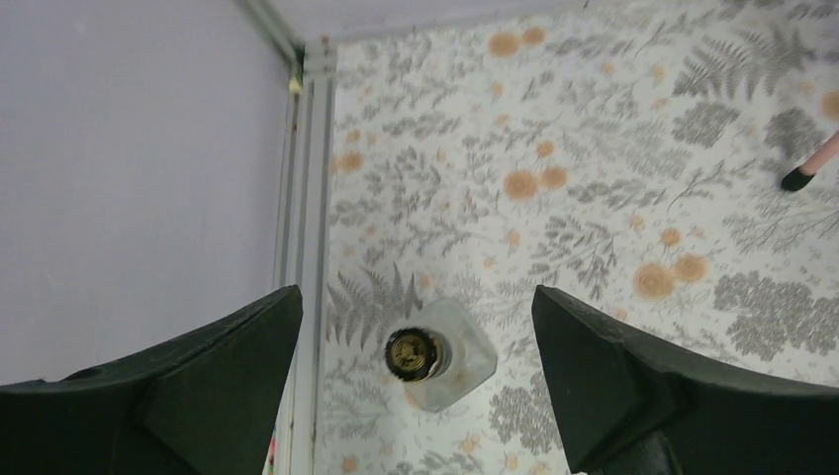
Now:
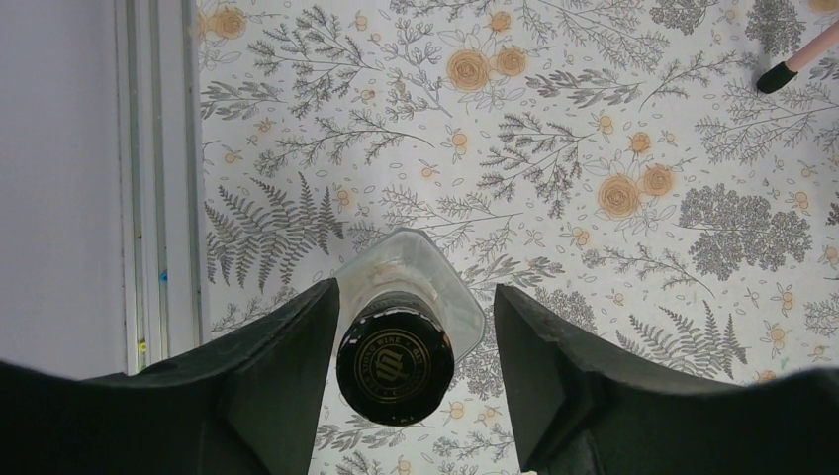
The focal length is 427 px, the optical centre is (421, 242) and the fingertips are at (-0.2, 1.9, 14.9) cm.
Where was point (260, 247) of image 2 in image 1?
[363, 317]
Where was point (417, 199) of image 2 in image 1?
[480, 283]
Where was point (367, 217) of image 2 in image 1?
[441, 296]
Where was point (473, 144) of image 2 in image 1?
[524, 241]
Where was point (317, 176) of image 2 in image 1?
[405, 265]
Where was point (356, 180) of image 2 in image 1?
[434, 268]
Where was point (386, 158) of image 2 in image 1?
[457, 252]
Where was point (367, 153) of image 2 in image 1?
[443, 248]
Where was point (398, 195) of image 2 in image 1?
[465, 280]
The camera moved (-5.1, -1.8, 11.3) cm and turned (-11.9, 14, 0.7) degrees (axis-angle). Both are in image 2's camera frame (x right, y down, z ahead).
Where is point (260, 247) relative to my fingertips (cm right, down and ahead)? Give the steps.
Match in image 1: (363, 317)
Lens distortion: small
With the camera's turn undone = (363, 317) rotated by (11.9, -14, -0.7) degrees = (253, 230)
Parallax in y = 230 - 247 = -17 px
Pixels from centre = 230 - 242 = -12 px
Depth = (focal length * move down - pixels from centre * move ahead) / parallax = (427 * (-1.8) - (-12) * 11.3) / (-17) = (-768.6 - (-135.6)) / (-17) = -633 / (-17) = 37.2 cm
Right of the camera = (x - centre x) * depth / focal length = (260 - 421) * 37.2 / 427 = -14.0 cm
Down from the camera = (y - centre y) * depth / focal length = (247 - 242) * 37.2 / 427 = 0.4 cm
From the fingertips = (right, down, depth) - fingertips = (-14.0, 0.4, 37.2) - (-0.2, 1.9, 14.9) = (-13.8, -1.5, 22.3) cm
Would closing now pinch that exact spot? no
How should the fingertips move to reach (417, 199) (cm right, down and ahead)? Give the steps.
Match in image 1: (480, 283)
Lens distortion: small
With the camera's turn undone = (480, 283) rotated by (11.9, -14, -0.7) degrees = (375, 193)
Parallax in x = 375 - 417 = -42 px
Pixels from centre = 375 - 421 = -46 px
Depth = (focal length * move right - pixels from centre * move ahead) / parallax = (427 * (-5.1) - (-46) * 11.3) / (-42) = (-2177.7 - (-519.8)) / (-42) = -1657.9 / (-42) = 39.5 cm
Right of the camera = (x - centre x) * depth / focal length = (417 - 421) * 39.5 / 427 = -0.4 cm
Down from the camera = (y - centre y) * depth / focal length = (199 - 242) * 39.5 / 427 = -4.0 cm
From the fingertips = (right, down, depth) - fingertips = (-0.4, -4.0, 39.5) - (-0.2, 1.9, 14.9) = (-0.2, -5.9, 24.6) cm
Would closing now pinch that exact spot? no
